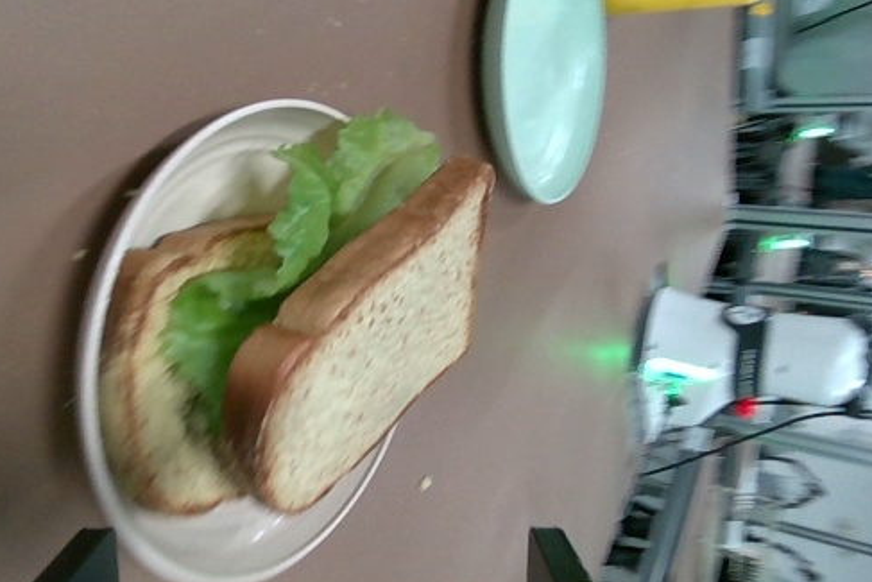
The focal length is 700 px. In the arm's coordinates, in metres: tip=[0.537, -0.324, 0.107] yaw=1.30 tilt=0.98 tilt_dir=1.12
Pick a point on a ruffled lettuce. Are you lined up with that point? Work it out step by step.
Ruffled lettuce: pixel (330, 192)
Going straight down, the gripper lands at: (77, 437)
Error right in the picture ≈ 0.097 m
Error up in the picture ≈ 0.069 m
Picture right, in the arm's axes = (cos(yaw), sin(yaw)) = (cos(1.30), sin(1.30)) = (0.267, 0.964)
Picture up, in the arm's axes = (-sin(yaw), cos(yaw)) = (-0.964, 0.267)
Move = error right · picture right + error up · picture up = 0.097 · (0.267, 0.964) + 0.069 · (-0.964, 0.267) = (-0.041, 0.112) m
Target = tip + move = (0.537, -0.324) + (-0.041, 0.112) = (0.496, -0.212) m
Distance to move = √((-0.041)² + 0.112²) = 0.119 m
Lined up (within 0.02 m)? 0.119 ≥ 0.02, so no
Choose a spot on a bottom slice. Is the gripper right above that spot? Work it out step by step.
Bottom slice: pixel (151, 382)
Going straight down, the gripper lands at: (77, 437)
Error right in the picture ≈ 0.027 m
Error up in the picture ≈ 0.010 m
Picture right, in the arm's axes = (cos(yaw), sin(yaw)) = (cos(1.30), sin(1.30)) = (0.267, 0.964)
Picture up, in the arm's axes = (-sin(yaw), cos(yaw)) = (-0.964, 0.267)
Move = error right · picture right + error up · picture up = 0.027 · (0.267, 0.964) + 0.010 · (-0.964, 0.267) = (-0.002, 0.029) m
Target = tip + move = (0.537, -0.324) + (-0.002, 0.029) = (0.535, -0.295) m
Distance to move = √((-0.002)² + 0.029²) = 0.029 m
Lined up (within 0.02 m)? 0.029 ≥ 0.02, so no
